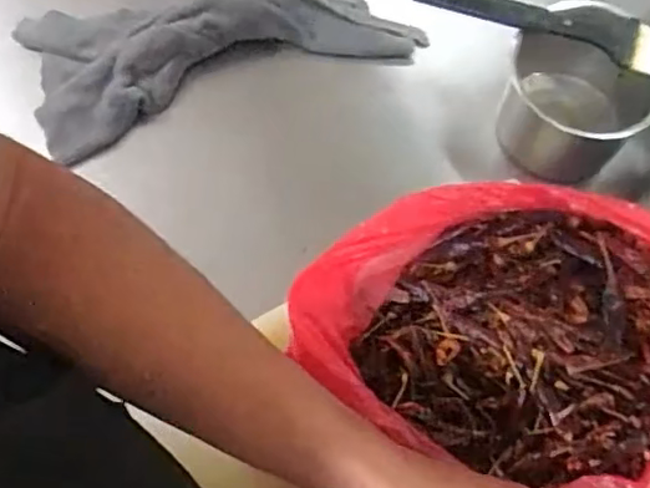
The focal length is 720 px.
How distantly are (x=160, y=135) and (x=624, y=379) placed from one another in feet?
1.389

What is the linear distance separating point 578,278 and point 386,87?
10.21 inches

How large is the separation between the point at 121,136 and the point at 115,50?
0.077 m

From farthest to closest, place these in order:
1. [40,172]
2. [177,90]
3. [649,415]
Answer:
[177,90] → [649,415] → [40,172]

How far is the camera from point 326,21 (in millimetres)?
640

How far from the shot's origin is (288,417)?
0.341m

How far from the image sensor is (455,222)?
1.597ft

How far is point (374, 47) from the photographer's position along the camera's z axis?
2.125 ft

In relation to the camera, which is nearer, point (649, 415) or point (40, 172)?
point (40, 172)

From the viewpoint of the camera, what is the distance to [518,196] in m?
0.469

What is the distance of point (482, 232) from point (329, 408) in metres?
0.212

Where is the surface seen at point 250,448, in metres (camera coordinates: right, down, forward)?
(-0.037, 0.103, 0.358)

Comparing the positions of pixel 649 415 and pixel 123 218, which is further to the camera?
pixel 649 415

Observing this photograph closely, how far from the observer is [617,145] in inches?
23.23

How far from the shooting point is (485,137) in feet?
2.044

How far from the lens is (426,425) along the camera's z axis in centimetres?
44.4

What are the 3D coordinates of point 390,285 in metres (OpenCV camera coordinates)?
(0.045, 0.028, 0.489)

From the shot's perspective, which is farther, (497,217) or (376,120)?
(376,120)

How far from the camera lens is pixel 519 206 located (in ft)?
1.545

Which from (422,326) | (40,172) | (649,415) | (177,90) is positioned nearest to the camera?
(40,172)

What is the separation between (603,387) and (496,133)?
0.843 feet

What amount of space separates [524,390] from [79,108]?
0.420m

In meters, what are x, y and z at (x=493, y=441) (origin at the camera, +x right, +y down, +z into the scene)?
(0.105, 0.123, 0.441)
